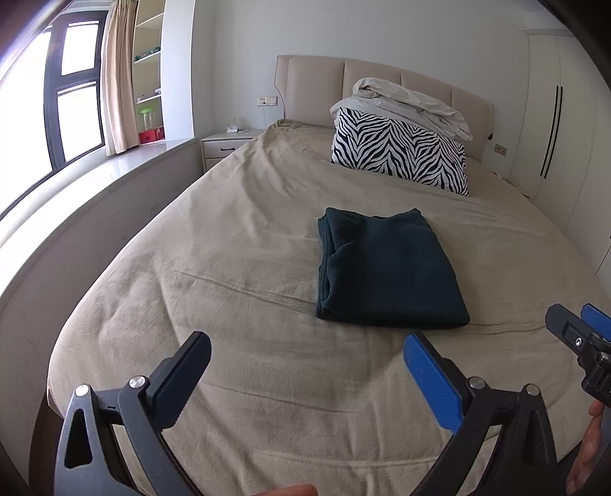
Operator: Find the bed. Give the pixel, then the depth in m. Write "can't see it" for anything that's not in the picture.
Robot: <228, 237>, 0.411 metres
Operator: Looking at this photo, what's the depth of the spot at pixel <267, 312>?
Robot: 0.294 metres
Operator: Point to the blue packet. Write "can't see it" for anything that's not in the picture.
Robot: can't see it
